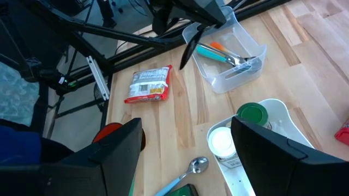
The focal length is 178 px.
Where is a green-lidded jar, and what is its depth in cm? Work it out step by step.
Pixel: (252, 114)
Endpoints: (240, 107), (267, 117)
Size in pixels = sqrt((267 - 240)^2 + (117 - 107)^2) = 29 px
Actual size: about 4.0 cm
Distance = focal length * actual size / size in pixels = 178 * 4.0 / 29 = 24.6 cm
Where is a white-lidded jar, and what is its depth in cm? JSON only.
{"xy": [222, 141], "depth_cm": 26.1}
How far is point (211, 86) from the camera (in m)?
0.45
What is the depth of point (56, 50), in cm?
288.4
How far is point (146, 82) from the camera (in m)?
0.50
